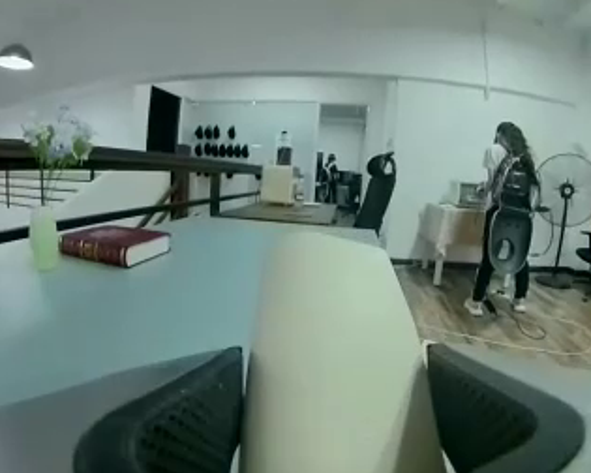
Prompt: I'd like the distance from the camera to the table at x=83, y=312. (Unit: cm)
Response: Estimated at 34.5 centimeters.

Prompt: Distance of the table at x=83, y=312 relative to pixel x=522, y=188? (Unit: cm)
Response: 222.6 centimeters

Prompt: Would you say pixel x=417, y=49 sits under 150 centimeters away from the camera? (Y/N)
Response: N.

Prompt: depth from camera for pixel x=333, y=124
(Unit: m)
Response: I'd say 4.676 meters.

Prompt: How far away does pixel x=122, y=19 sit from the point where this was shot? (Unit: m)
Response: It's 2.819 meters away.

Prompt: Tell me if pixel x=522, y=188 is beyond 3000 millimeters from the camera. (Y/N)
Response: N.

